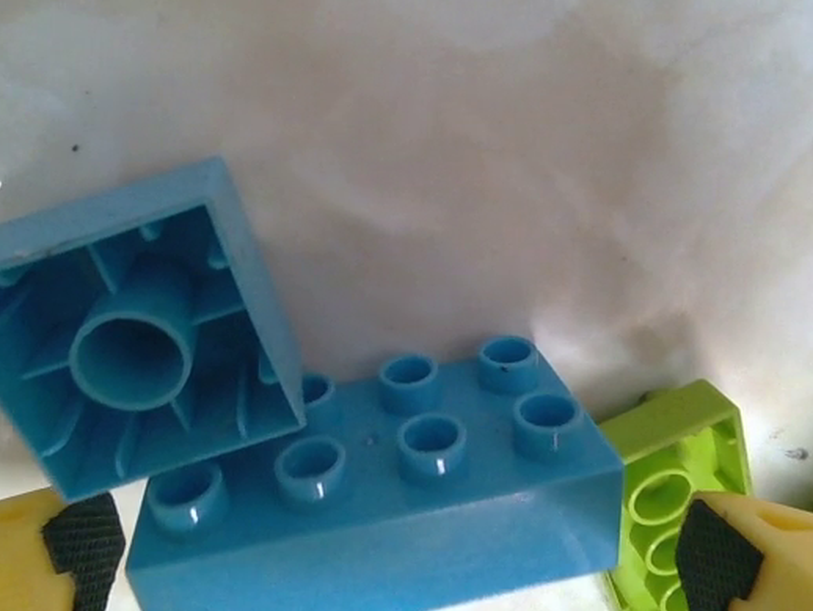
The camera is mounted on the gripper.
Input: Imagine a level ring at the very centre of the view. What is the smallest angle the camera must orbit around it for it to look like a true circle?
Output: about 29°
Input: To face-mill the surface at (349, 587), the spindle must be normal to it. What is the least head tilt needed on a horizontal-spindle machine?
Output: about 88°
